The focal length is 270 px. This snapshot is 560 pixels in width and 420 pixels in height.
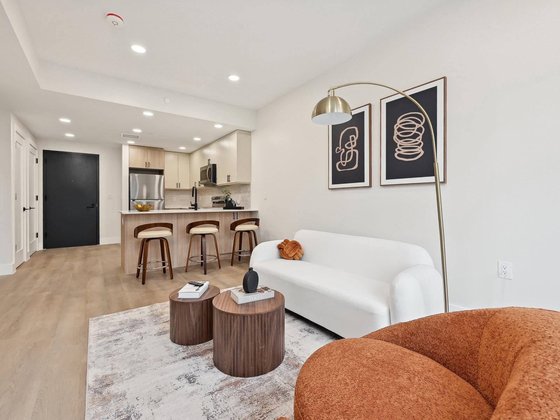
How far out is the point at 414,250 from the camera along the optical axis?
225cm

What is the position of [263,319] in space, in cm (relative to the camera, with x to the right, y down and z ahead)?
(-10, 66, 164)

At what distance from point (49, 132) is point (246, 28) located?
499 centimetres

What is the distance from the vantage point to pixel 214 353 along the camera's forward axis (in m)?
1.74

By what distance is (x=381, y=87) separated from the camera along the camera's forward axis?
9.25ft

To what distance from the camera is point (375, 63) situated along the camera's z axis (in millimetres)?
2906

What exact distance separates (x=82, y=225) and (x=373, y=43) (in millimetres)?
6919

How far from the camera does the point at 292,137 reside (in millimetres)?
4054

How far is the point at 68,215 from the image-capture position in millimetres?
6174

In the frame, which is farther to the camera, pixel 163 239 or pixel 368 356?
pixel 163 239

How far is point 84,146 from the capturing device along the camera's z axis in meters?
6.27

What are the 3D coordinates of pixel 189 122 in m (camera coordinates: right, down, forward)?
(-1.51, -1.46, 4.54)

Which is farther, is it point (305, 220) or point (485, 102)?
point (305, 220)

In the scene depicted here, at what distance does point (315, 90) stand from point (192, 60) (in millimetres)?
1575

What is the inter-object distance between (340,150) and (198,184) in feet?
14.4

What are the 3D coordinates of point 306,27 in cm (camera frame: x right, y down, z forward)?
(26, -176, 265)

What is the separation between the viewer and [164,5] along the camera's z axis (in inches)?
90.6

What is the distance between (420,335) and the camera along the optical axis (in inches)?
41.2

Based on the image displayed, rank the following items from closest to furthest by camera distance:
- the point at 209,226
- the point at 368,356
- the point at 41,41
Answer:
1. the point at 368,356
2. the point at 41,41
3. the point at 209,226

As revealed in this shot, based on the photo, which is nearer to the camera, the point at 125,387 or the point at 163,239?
the point at 125,387

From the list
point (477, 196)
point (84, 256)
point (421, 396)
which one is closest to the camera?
point (421, 396)

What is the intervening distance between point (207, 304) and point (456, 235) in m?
2.08

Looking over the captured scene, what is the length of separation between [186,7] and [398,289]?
279cm
